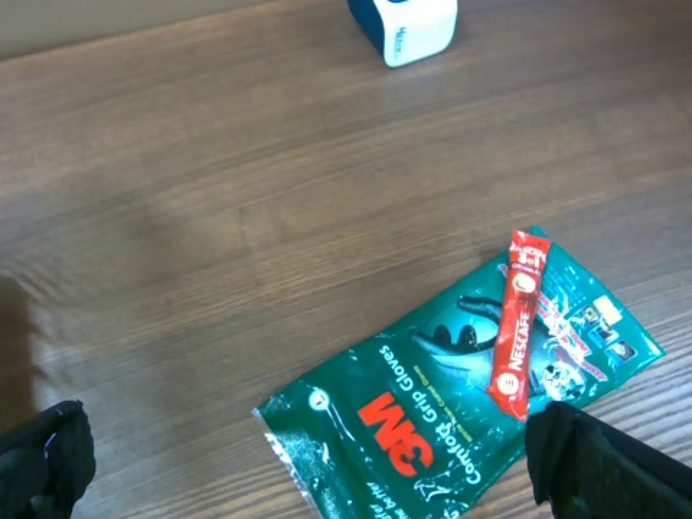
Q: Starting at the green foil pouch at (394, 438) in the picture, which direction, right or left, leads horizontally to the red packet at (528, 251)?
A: right
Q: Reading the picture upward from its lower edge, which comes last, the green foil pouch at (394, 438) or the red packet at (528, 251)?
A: the red packet
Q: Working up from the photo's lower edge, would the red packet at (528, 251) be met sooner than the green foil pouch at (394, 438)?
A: no
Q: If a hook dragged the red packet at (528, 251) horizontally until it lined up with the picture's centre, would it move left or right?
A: left
